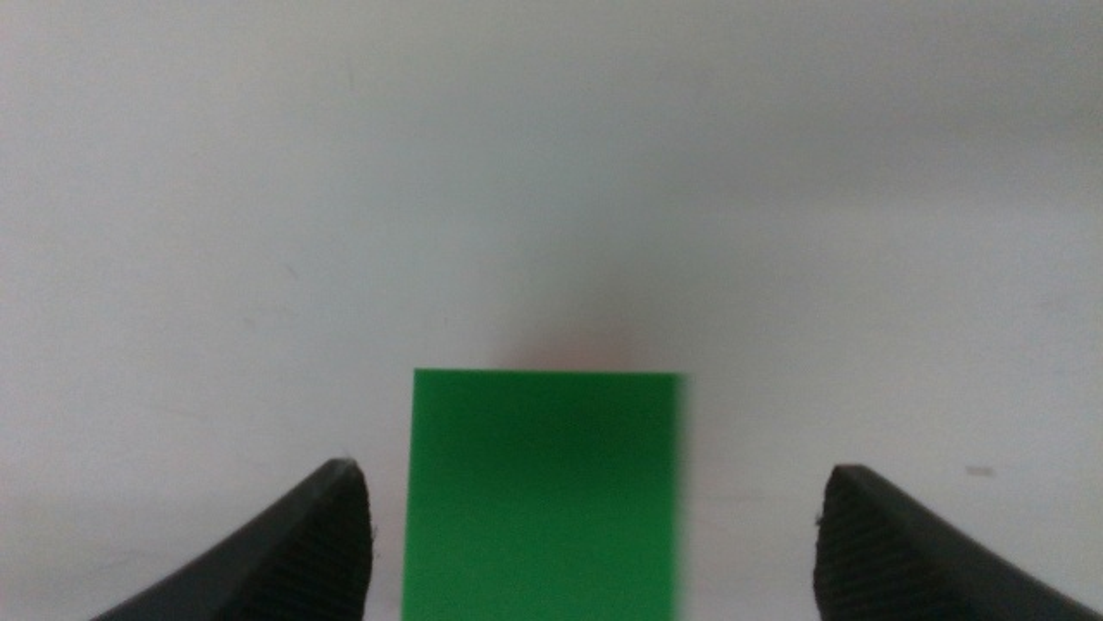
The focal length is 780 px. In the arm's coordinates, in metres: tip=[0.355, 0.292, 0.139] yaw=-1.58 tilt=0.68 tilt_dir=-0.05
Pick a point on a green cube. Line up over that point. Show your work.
Green cube: at (543, 492)
Where the gripper would land: (579, 533)
Error right in the picture ≈ -0.007 m
Error up in the picture ≈ 0.007 m
Picture right, in the arm's axes = (cos(yaw), sin(yaw)) = (cos(-1.58), sin(-1.58)) = (-0.009, -1.000)
Picture up, in the arm's axes = (-sin(yaw), cos(yaw)) = (1.000, -0.009)
Move = error right * picture right + error up * picture up = -0.007 * (-0.009, -1.000) + 0.007 * (1.000, -0.009) = (0.007, 0.007) m
Target = tip + move = (0.355, 0.292) + (0.007, 0.007) = (0.362, 0.299) m
Length of the move = sqrt(0.007^2 + 0.007^2) = 0.010 m
Lined up before moving (within 0.02 m)? 0.010 < 0.02, so yes
